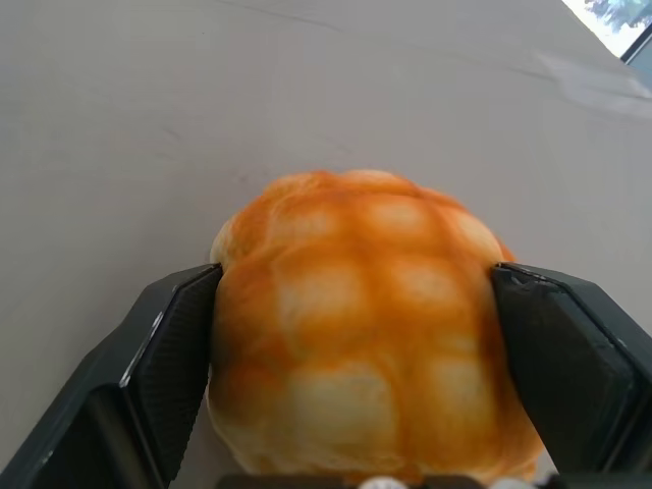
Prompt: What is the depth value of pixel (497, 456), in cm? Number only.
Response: 7.2

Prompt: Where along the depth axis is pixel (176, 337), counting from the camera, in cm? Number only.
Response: 7.1

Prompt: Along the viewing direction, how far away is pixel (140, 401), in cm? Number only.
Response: 6.0

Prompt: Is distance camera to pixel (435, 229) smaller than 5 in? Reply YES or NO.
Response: YES

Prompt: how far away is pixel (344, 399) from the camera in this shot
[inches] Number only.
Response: 2.6

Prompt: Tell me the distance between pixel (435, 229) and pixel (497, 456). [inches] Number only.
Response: 1.8

